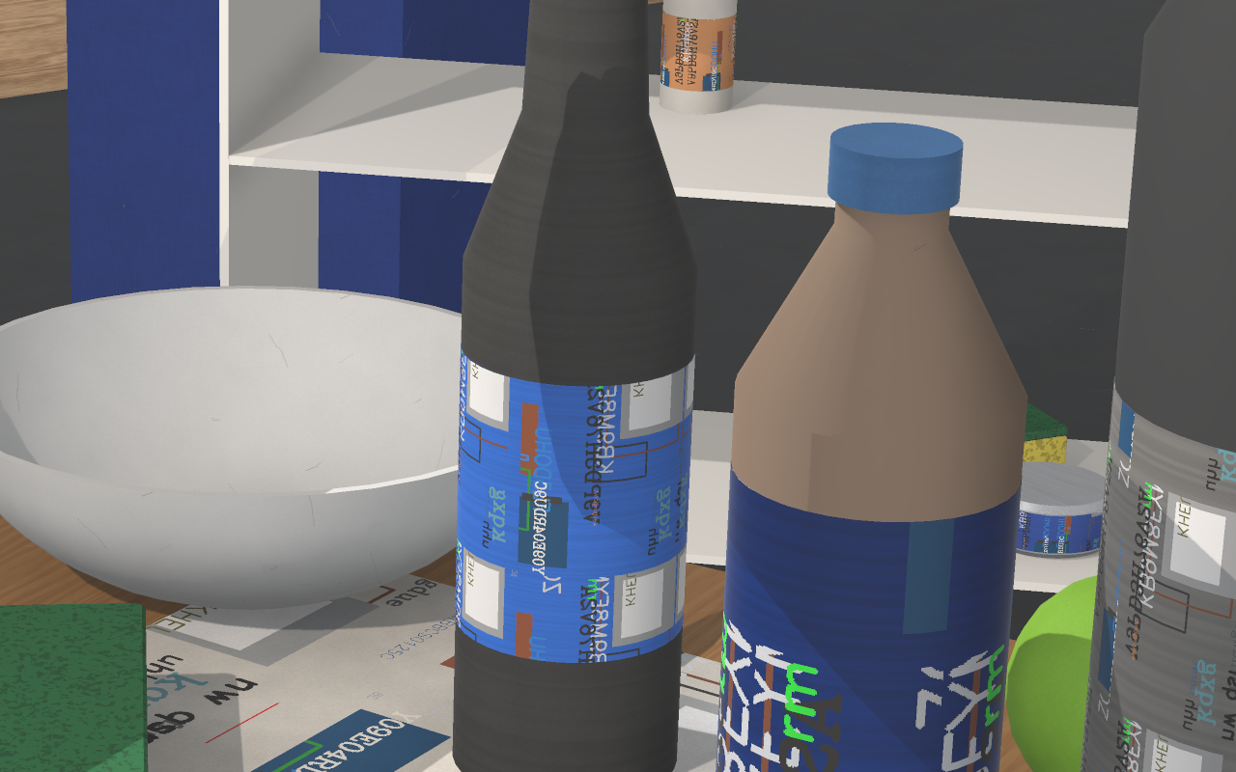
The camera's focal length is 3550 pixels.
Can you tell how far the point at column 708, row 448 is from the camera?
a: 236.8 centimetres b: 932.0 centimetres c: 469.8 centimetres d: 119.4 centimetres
a
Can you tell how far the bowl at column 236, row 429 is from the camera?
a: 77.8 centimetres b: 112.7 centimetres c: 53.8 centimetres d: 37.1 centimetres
b
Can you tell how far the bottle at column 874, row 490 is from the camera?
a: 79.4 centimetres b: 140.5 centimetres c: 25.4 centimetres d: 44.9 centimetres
a
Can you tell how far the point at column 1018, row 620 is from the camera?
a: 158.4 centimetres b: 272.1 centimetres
b
